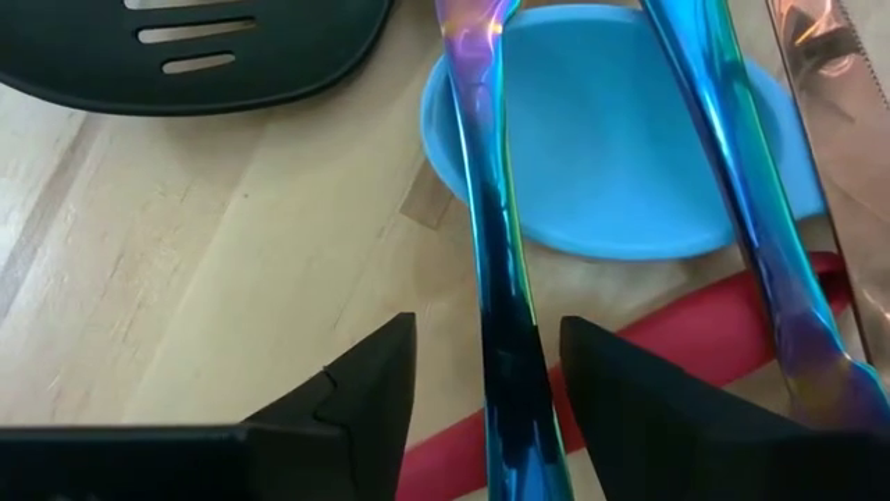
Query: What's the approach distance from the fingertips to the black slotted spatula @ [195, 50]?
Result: 51mm.
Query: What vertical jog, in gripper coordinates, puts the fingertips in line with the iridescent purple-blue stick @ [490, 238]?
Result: Up by 22mm.
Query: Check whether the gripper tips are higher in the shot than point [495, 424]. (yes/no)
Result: Yes.
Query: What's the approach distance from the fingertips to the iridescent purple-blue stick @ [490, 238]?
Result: 7mm.
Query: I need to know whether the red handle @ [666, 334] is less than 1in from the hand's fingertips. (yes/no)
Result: No.
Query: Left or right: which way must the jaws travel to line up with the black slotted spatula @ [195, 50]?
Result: Left.
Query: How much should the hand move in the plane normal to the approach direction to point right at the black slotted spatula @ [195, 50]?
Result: Left by 87mm / up by 67mm.
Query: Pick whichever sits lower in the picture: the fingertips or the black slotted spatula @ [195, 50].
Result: The fingertips.
